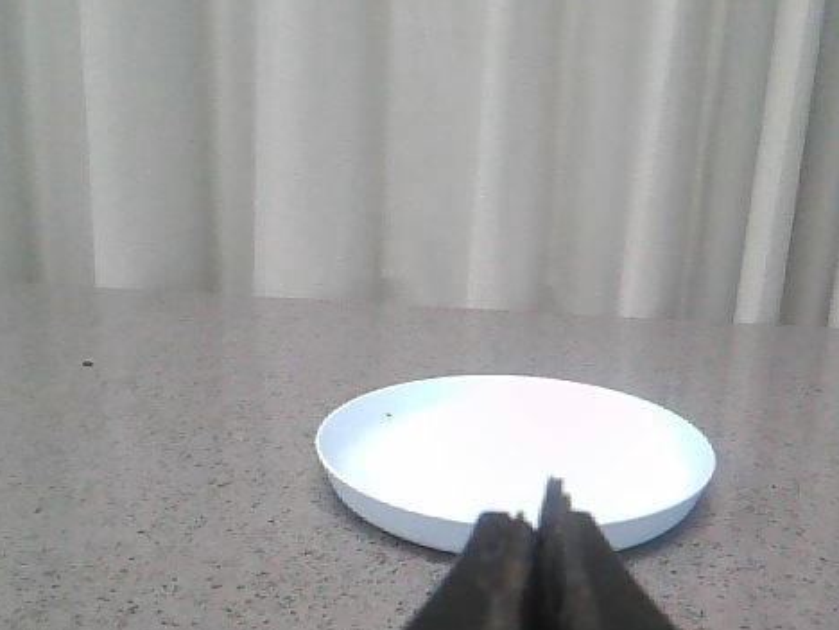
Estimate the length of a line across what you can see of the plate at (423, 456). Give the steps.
Real size ~ 17.6 cm
Edges: (325, 466), (714, 458)
Apparent size = sqrt((714 - 325)**2 + (466 - 458)**2) = 389 px
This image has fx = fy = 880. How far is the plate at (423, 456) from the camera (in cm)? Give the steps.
Distance = focal length * real size / apparent size = 880 * 17.6 / 389 = 39.8 cm
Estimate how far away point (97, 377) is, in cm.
51.9
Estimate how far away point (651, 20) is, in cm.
69.4
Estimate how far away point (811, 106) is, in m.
0.72
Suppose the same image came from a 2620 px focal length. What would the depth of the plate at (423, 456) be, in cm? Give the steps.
Distance = focal length * real size / apparent size = 2620 * 17.6 / 389 = 118.5 cm
